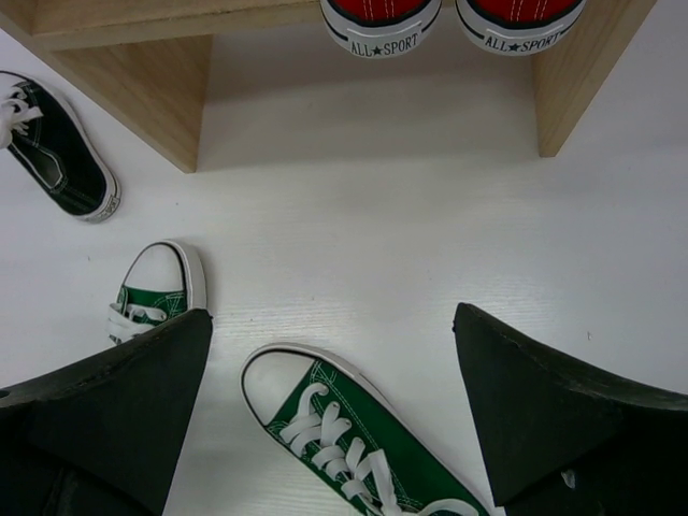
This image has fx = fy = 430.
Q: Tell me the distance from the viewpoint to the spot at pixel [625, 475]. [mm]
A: 60 mm
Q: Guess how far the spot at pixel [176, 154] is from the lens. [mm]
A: 446 mm
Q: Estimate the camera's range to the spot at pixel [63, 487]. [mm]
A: 73 mm
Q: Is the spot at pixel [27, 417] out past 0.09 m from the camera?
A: No
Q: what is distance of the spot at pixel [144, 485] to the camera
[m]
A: 0.100 m
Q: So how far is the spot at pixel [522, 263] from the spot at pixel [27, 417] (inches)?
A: 15.6 in
